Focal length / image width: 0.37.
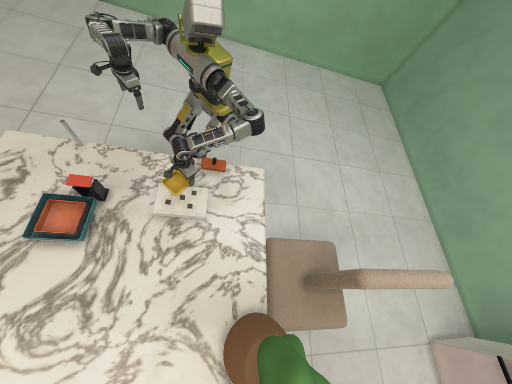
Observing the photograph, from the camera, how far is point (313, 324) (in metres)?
1.143

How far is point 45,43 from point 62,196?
2.275 m

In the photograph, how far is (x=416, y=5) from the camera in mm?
2483

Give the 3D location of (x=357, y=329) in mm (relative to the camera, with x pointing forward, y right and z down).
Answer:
(1696, 853, 1155)

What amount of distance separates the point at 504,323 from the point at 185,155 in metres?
3.003

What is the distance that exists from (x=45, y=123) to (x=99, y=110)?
1.316 ft

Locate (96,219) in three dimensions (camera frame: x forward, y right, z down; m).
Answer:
(0.852, -0.673, 0.116)

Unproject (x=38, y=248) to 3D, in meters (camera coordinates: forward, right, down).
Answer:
(0.761, -0.820, 0.213)

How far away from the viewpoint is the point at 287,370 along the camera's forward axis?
0.437 metres

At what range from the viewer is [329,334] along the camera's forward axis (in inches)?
63.77

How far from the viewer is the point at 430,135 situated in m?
2.601

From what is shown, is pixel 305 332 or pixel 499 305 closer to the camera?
pixel 305 332

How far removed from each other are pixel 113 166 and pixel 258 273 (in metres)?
0.853

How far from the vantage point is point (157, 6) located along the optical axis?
2494mm

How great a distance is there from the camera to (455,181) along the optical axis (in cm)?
228.4

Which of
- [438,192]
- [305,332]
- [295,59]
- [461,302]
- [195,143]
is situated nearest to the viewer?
[195,143]

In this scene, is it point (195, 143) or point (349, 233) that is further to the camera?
point (349, 233)

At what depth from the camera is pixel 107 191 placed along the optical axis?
0.901m

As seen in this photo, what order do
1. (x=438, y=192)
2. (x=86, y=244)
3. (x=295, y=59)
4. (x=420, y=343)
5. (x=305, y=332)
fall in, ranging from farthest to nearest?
1. (x=295, y=59)
2. (x=438, y=192)
3. (x=420, y=343)
4. (x=305, y=332)
5. (x=86, y=244)

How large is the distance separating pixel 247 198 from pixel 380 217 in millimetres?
1884

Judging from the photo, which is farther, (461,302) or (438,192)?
(438,192)

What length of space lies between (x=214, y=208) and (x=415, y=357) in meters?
2.193

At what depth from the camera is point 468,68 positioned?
2289 mm
